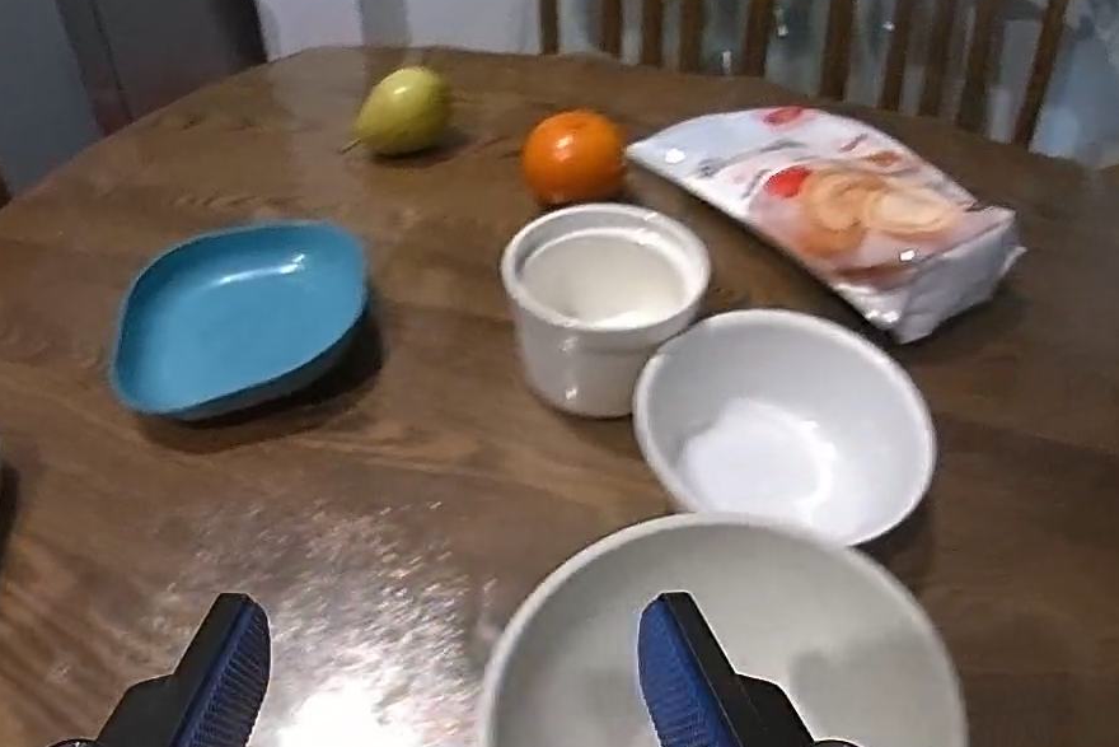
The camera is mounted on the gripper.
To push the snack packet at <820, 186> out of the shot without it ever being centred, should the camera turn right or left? left
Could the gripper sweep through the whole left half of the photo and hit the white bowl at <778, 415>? no
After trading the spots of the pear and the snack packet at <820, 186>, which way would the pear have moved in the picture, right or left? right
